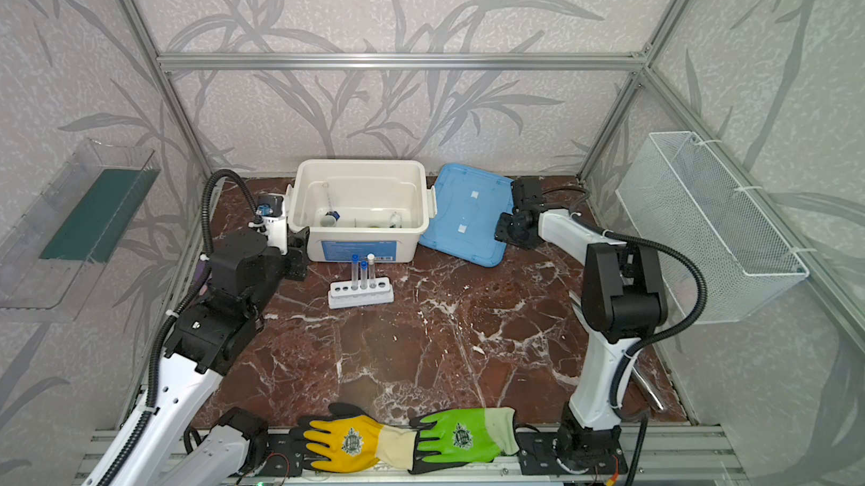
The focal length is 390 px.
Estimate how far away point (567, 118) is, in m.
1.139
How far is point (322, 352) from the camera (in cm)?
89.4
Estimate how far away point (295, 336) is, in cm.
91.9
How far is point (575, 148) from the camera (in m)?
1.222
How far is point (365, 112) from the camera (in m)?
1.116
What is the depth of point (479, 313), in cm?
95.3
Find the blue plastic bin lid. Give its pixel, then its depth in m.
(470, 202), 1.177 m
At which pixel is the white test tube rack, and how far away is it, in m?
(342, 296), 0.946 m
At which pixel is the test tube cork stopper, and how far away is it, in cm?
(370, 257), 86.2 cm
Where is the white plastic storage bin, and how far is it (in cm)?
(344, 210), 113.8 cm
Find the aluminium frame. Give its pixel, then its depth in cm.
(702, 452), 77.5 cm
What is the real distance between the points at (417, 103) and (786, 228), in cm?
79.4
